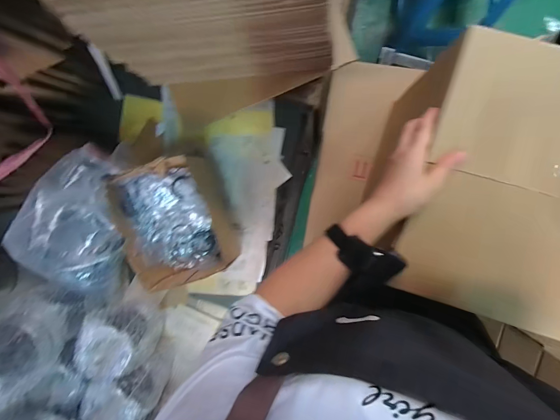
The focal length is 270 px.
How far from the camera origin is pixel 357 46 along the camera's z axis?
119.9 cm

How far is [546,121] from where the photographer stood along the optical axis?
29.4cm

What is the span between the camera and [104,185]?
0.446 m

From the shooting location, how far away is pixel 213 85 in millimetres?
501

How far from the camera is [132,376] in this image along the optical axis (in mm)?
495

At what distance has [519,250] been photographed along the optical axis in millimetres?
328

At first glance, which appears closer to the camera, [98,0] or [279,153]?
[98,0]

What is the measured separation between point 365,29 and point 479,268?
1.199m

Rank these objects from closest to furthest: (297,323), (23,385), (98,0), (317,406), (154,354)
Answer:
1. (317,406)
2. (297,323)
3. (98,0)
4. (23,385)
5. (154,354)

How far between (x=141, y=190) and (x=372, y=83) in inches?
22.23

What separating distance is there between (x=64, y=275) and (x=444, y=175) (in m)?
0.608

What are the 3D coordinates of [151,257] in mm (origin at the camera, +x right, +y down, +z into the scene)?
(-235, 88, 509)

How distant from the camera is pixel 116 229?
1.595ft

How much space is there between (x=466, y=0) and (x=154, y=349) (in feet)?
5.091

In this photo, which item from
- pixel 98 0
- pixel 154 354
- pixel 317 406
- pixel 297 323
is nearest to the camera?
pixel 317 406

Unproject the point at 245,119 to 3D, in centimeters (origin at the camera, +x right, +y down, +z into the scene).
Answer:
(-6.5, -16.9, 51.2)

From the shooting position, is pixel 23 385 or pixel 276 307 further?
pixel 23 385

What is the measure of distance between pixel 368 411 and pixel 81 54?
561mm

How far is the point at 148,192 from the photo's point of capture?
49.1 centimetres

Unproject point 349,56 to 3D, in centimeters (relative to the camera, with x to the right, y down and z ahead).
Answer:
(11.9, -26.1, 45.8)

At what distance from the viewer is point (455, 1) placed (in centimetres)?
103.8

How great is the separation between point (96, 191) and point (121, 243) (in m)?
0.116

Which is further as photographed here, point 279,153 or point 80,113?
point 80,113
